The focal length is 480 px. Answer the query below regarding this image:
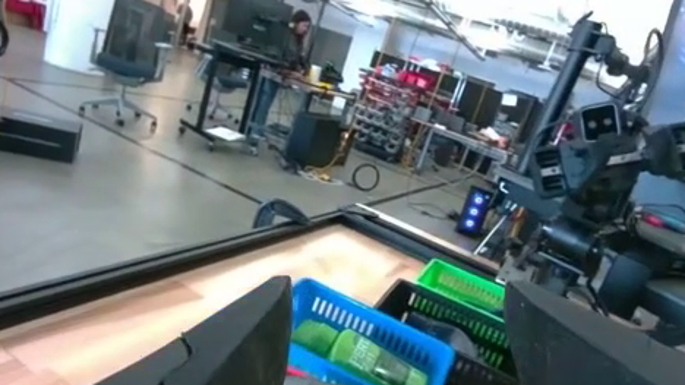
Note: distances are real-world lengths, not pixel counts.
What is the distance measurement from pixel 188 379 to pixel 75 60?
16.407 ft

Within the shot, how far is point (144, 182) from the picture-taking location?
282.0cm

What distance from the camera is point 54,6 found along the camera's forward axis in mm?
4133

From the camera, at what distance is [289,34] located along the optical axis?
3.784 m

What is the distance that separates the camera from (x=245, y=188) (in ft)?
10.351

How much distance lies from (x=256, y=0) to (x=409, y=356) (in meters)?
3.682

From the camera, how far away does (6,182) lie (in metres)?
2.341

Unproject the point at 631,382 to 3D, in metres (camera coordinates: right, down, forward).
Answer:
(0.040, 0.026, 0.063)

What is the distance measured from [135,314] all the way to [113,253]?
1779 mm

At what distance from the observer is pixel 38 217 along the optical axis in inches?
82.75

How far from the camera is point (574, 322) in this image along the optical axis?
79 millimetres

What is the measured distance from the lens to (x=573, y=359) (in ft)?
0.252

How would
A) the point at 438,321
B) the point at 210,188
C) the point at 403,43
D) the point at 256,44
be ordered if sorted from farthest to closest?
1. the point at 403,43
2. the point at 256,44
3. the point at 210,188
4. the point at 438,321

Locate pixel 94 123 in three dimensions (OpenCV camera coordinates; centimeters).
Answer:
(-185.2, -51.1, 361.1)

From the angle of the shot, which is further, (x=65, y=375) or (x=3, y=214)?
(x=3, y=214)

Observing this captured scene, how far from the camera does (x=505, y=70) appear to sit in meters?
4.532

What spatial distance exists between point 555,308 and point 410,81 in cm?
436.6

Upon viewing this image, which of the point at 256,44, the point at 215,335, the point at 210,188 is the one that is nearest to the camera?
the point at 215,335

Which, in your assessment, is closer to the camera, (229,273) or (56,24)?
(229,273)

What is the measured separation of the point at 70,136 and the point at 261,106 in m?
1.646

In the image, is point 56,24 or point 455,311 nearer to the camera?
point 455,311

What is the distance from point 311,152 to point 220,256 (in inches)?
139.63

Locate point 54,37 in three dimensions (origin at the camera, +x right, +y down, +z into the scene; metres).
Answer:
(-2.475, -1.333, 4.197)
